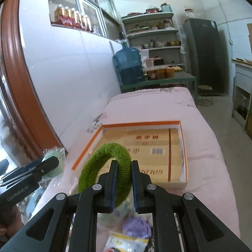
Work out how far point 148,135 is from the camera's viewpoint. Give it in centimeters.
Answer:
About 39.8 cm from the camera.
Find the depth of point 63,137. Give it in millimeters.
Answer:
About 436 mm.
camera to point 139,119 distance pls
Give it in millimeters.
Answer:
I'd estimate 510 mm.
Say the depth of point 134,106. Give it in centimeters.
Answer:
I'd say 64.8 cm.
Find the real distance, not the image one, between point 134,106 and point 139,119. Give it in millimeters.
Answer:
About 160 mm.
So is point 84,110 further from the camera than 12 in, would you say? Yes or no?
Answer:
Yes
